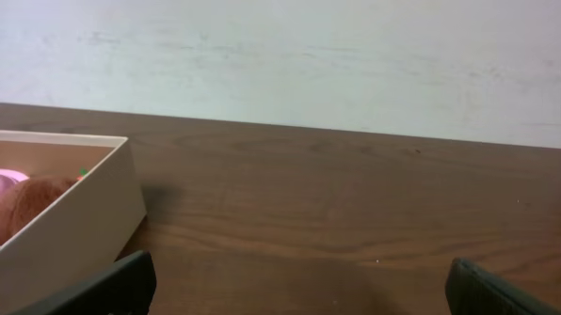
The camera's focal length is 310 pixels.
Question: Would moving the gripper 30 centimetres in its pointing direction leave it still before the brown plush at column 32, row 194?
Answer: No

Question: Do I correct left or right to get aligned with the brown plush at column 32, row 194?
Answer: Left, as far as I can tell.

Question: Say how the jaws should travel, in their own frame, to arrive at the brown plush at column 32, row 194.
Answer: The gripper should go 21.6 centimetres left, 5.0 centimetres down and 14.0 centimetres forward.

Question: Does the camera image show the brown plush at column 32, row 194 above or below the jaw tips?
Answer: The brown plush at column 32, row 194 appears above the jaw tips in the camera image.

